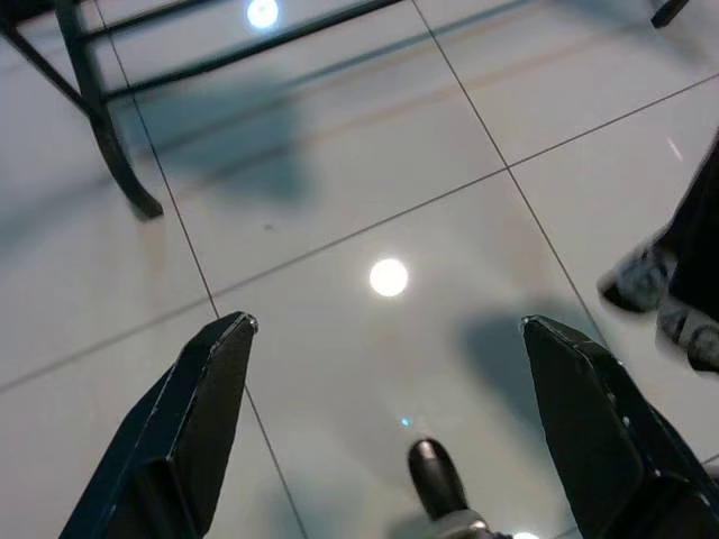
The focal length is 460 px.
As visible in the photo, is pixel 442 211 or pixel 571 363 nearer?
pixel 571 363

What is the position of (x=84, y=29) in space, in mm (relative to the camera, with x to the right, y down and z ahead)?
(-483, -416, 789)

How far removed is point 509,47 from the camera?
0.82m

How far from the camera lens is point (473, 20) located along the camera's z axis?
83.1 cm

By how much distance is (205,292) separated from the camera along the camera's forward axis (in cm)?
69.8

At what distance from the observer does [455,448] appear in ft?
2.13

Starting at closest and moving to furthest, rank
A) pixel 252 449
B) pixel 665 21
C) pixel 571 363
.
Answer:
pixel 571 363 → pixel 252 449 → pixel 665 21

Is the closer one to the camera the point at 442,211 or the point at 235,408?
the point at 235,408

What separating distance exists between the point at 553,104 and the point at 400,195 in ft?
1.07

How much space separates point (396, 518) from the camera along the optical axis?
627mm

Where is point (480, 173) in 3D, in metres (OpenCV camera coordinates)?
(0.200, -0.161, 0.773)

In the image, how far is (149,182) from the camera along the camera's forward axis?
743mm

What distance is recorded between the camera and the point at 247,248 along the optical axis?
2.370 feet

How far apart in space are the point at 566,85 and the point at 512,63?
10.5cm

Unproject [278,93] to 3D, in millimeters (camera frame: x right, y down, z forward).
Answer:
(-148, -307, 797)

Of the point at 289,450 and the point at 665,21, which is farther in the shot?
the point at 665,21

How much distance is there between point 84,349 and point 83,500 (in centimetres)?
71.7

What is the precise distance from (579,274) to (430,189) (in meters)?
0.28

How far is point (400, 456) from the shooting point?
648 millimetres

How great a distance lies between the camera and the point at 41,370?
2.182 feet

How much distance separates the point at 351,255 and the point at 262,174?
0.669 feet

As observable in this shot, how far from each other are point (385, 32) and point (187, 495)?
0.88 m

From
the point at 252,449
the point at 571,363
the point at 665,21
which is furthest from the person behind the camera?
the point at 665,21
